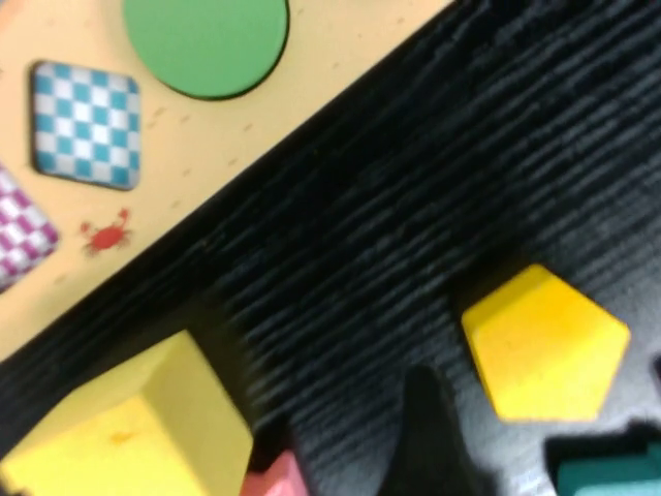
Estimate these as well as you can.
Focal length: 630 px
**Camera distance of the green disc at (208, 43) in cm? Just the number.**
14.2

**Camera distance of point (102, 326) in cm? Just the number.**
16.2

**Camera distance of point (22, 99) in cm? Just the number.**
15.4

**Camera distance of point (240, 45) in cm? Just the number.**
14.2

